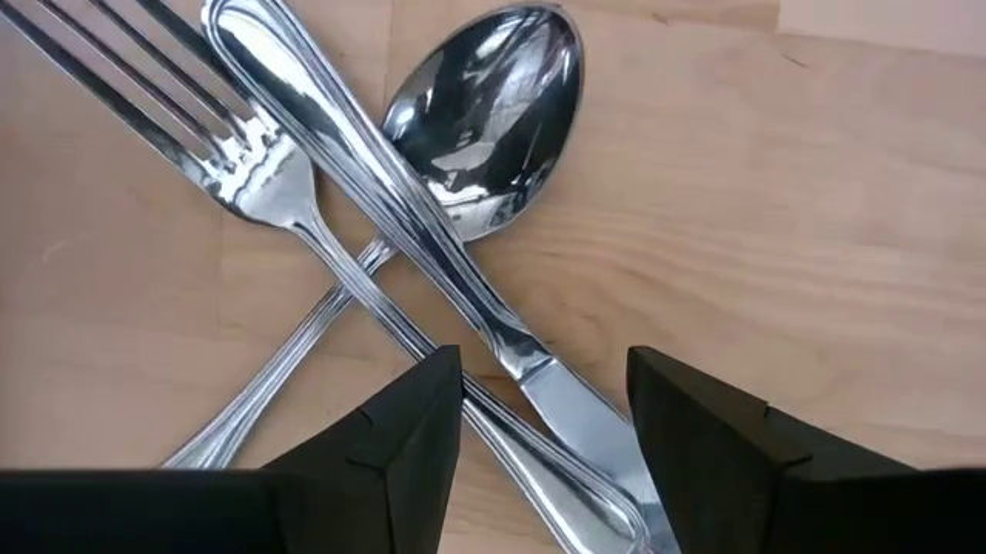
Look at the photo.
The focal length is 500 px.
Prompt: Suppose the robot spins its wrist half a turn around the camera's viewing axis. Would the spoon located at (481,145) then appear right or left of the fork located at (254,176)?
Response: left

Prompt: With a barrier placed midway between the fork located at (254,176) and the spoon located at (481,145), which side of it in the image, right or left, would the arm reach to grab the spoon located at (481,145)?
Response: right

